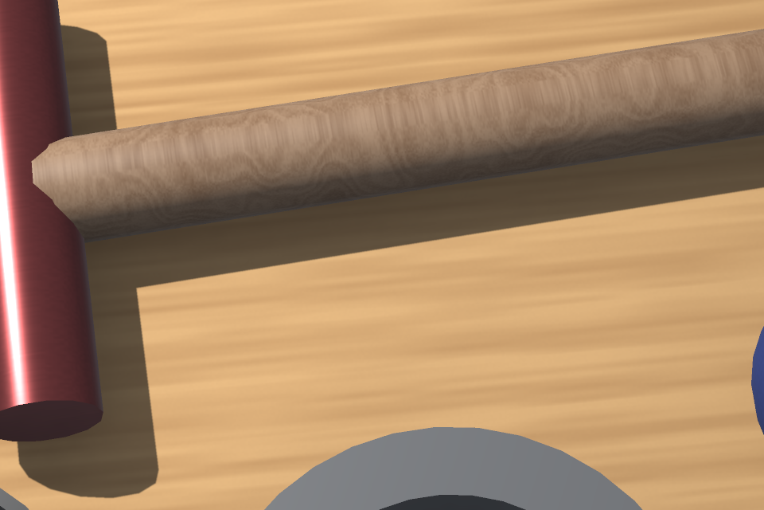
How far apart, point to point, are point 364,100 and point 69,262? I need it in cm. Round it. Write numbers in words. Answer: Eight centimetres
How far apart, point to point, are point 446,406 and point 480,494? I need it in cm. Round it. Write numbers in words. Answer: Four centimetres
How far apart, point to point, are point 563,233 and point 459,158? I need it in cm. Round it. Write numbers in words. Answer: Three centimetres
